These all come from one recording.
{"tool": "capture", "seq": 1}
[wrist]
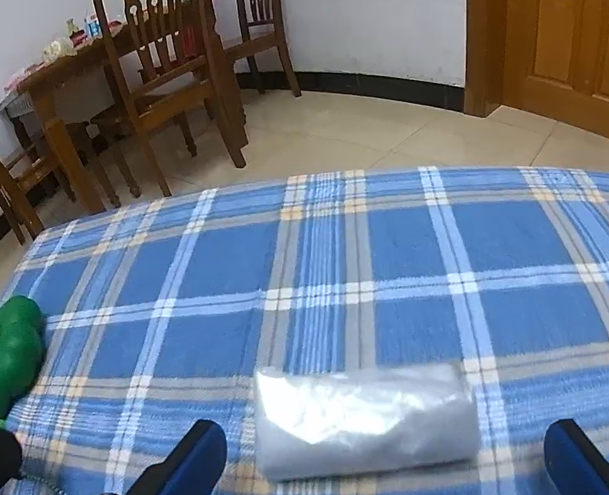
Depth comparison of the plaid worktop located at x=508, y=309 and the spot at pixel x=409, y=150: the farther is the spot at pixel x=409, y=150.
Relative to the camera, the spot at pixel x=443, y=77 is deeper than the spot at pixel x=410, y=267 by 1.39 m.
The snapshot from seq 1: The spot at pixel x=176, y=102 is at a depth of 1.23 m.
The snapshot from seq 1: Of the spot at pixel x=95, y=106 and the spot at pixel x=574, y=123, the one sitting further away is the spot at pixel x=95, y=106.
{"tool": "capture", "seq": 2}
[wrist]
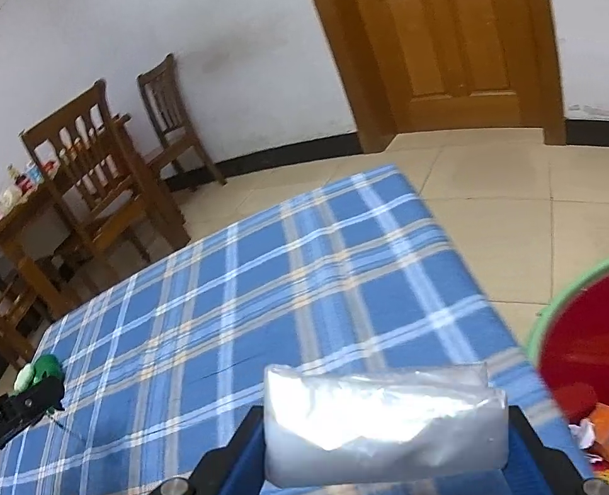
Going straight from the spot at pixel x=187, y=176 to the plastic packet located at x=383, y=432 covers 2.71 m.
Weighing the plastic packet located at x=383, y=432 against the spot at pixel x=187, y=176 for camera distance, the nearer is the plastic packet located at x=383, y=432.
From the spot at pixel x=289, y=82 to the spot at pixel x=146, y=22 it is 1.06 m.
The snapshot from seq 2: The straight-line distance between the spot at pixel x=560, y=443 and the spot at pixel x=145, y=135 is 2.88 m.
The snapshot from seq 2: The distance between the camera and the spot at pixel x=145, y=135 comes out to 2.54 m.
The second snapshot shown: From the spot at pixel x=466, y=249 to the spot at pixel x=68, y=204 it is 1.40 m.
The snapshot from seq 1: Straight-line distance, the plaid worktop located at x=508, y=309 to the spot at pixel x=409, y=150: 1.35 m.
